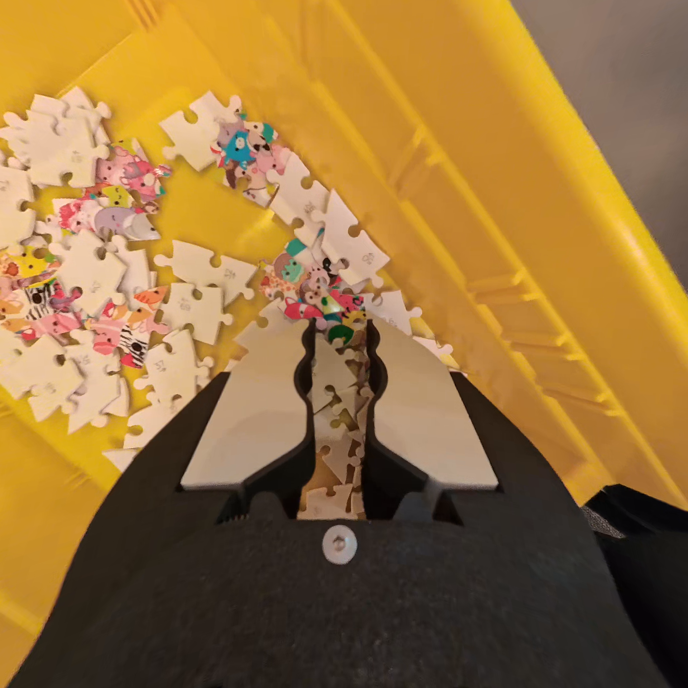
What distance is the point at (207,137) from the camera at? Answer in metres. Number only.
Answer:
0.13
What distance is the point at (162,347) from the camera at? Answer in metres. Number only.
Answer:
0.14
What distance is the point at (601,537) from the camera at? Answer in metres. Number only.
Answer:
0.25
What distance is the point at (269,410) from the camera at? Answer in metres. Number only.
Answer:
0.08
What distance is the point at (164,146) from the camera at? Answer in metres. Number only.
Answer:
0.13
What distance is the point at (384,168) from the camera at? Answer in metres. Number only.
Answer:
0.09
